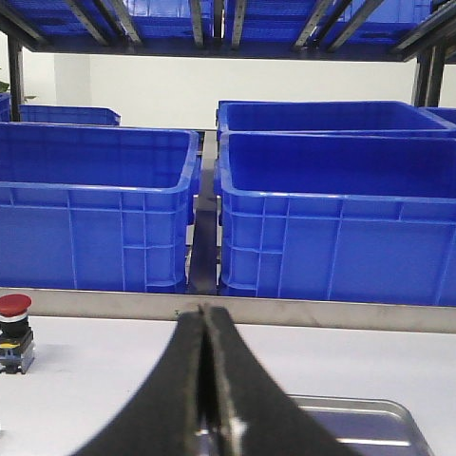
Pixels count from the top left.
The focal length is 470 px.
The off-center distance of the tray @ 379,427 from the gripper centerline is 6.2 inches to the right.
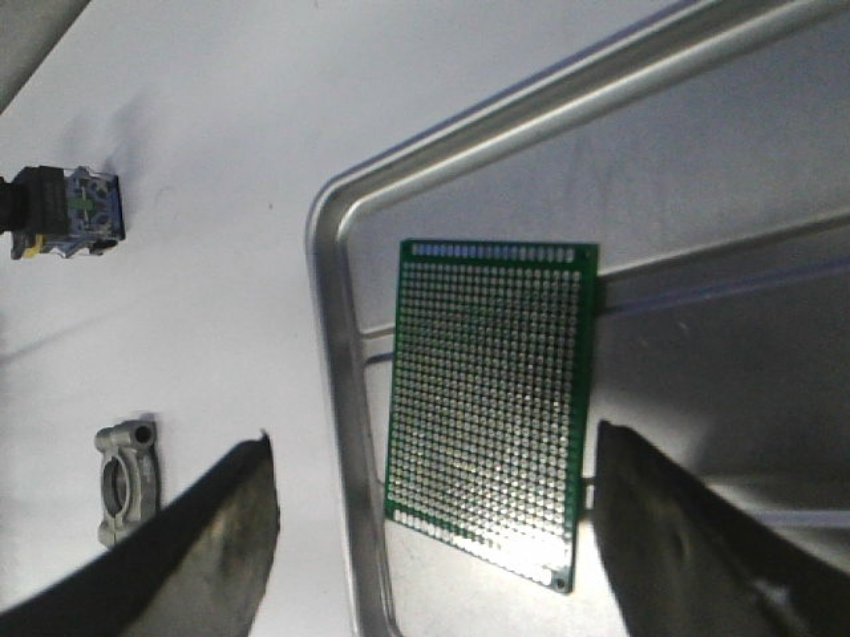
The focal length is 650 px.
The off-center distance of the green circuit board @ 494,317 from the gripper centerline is 0.6 inches to the right.
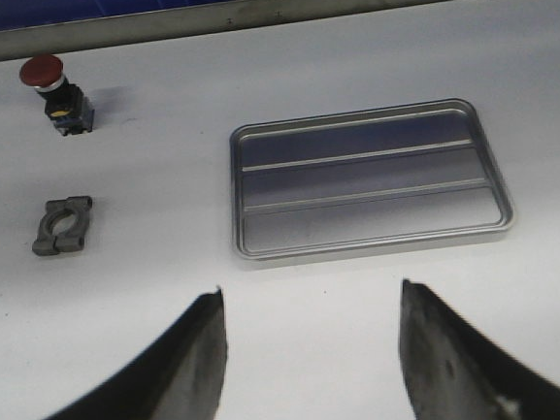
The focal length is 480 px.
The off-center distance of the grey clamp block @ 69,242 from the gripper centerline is 7.9 inches to the left.
